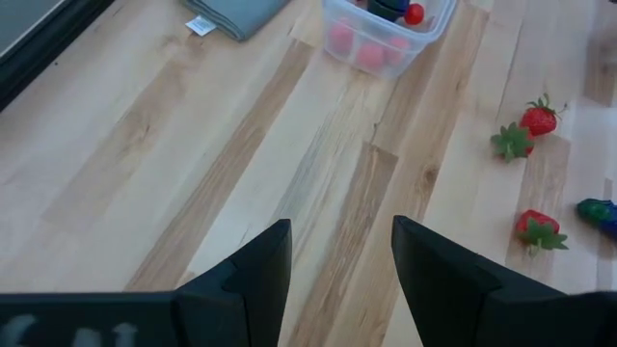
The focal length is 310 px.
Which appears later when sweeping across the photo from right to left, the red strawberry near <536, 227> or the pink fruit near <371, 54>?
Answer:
the pink fruit
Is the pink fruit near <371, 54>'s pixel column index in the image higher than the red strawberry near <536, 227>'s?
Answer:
no
